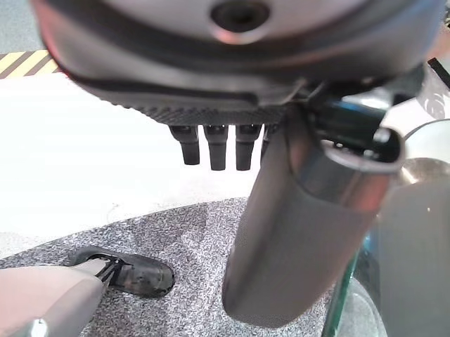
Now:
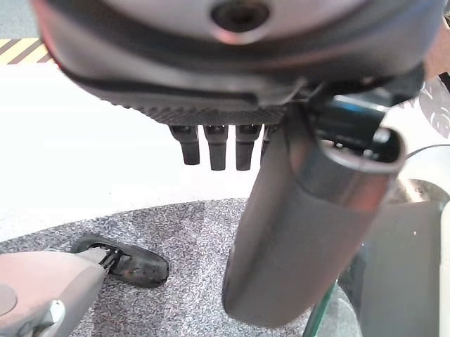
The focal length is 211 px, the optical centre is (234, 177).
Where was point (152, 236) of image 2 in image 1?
[153, 243]
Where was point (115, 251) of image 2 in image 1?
[116, 261]
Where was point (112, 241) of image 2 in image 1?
[112, 251]
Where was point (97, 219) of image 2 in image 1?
[95, 230]
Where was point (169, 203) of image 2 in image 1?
[168, 207]
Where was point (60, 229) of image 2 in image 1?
[57, 243]
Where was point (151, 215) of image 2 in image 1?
[151, 222]
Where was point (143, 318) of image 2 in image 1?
[152, 330]
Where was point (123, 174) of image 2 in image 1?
[119, 182]
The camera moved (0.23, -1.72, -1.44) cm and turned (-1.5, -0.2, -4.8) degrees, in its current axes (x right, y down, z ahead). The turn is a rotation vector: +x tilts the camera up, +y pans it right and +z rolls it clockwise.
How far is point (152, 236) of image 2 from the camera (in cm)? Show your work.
Same point in image 1: (153, 243)
Lens distortion: small
With the camera's turn undone = (153, 243) rotated by (1.5, 0.2, 4.8) degrees = (149, 230)
Disparity in y = 230 - 236 = -6 px, too small to triangulate
Estimated depth ≈ 47.9 cm
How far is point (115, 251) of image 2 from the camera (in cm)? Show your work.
Same point in image 1: (116, 261)
Lens distortion: small
With the camera's turn undone = (116, 261) rotated by (1.5, 0.2, 4.8) degrees = (112, 245)
Disparity in y = 245 - 251 = -6 px, too small to triangulate
Estimated depth ≈ 41.5 cm
